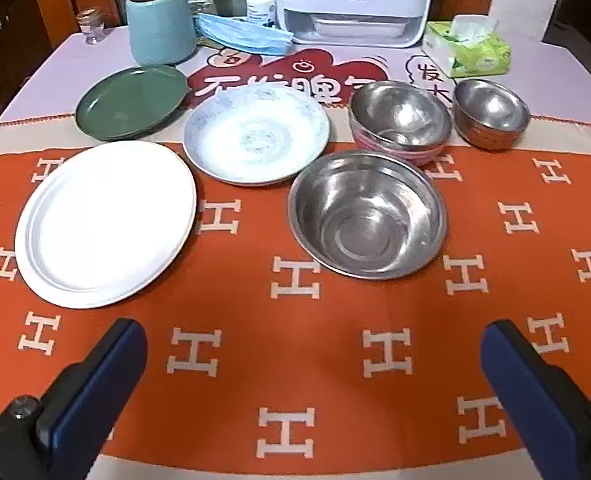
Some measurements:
pixel (x=531, y=277)/pixel (x=521, y=460) farther from lens	pixel (x=531, y=277)
pixel (x=320, y=127) range from camera (millimetres)	475
pixel (x=251, y=339) range from camera (millimetres)	354
